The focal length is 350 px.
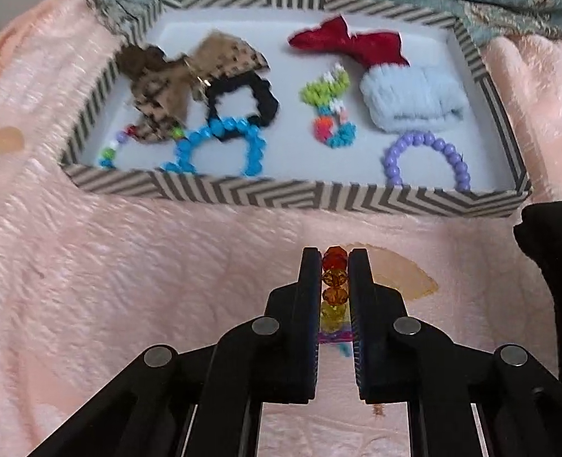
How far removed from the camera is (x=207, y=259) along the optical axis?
0.21 metres

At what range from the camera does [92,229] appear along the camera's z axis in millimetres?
222

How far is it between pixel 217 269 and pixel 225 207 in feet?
0.14

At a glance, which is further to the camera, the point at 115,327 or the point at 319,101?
the point at 319,101

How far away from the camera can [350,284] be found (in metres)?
0.10

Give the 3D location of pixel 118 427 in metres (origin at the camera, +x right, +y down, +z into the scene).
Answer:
(-0.035, 0.042, 0.058)

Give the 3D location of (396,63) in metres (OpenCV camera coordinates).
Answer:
(0.092, -0.133, 0.248)

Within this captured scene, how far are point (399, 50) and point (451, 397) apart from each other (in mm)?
305

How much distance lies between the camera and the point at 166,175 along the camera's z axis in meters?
0.20

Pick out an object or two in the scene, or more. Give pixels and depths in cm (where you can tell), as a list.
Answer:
- rainbow bead bracelet (335, 294)
- purple bracelet (424, 159)
- black scrunchie (241, 96): 27.2 cm
- pale blue band (410, 96)
- leopard bow (184, 79): 25.2 cm
- blue bracelet (218, 147)

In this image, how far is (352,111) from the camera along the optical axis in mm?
264

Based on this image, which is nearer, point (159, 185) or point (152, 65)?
point (159, 185)

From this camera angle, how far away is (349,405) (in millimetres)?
168

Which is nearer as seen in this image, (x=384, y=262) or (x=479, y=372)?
(x=479, y=372)

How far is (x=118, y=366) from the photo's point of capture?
0.588 ft

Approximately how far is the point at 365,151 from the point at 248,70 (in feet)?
0.41

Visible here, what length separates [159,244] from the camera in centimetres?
21.7

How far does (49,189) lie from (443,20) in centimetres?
40.2
